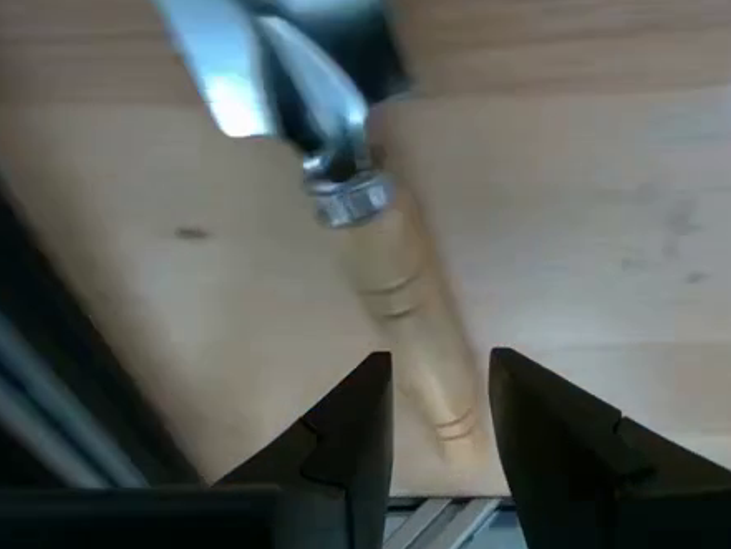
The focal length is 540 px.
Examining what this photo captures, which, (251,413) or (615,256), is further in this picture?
(251,413)

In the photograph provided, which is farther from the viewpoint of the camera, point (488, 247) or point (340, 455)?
point (488, 247)

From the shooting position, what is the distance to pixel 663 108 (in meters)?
0.09

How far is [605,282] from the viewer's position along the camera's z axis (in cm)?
11.9

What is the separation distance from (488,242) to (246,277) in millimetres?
55

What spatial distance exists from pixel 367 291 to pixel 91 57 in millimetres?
65

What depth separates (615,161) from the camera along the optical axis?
9.6 cm

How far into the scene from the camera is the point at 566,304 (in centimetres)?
12.4

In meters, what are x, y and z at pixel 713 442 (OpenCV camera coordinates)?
(0.111, 0.053, 0.165)

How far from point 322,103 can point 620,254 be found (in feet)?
0.23

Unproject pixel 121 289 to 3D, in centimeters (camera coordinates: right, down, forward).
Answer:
(-5.8, 0.4, 13.1)

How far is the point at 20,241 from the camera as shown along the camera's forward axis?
11.9cm

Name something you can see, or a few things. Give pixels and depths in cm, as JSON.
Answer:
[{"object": "wooden handle", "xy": [416, 329], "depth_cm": 12.3}]

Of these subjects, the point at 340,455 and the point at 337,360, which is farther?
the point at 337,360

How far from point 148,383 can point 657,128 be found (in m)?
0.14

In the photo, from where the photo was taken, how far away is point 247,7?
7.6 cm

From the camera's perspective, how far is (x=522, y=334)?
0.438 feet

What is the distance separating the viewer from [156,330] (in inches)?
5.56
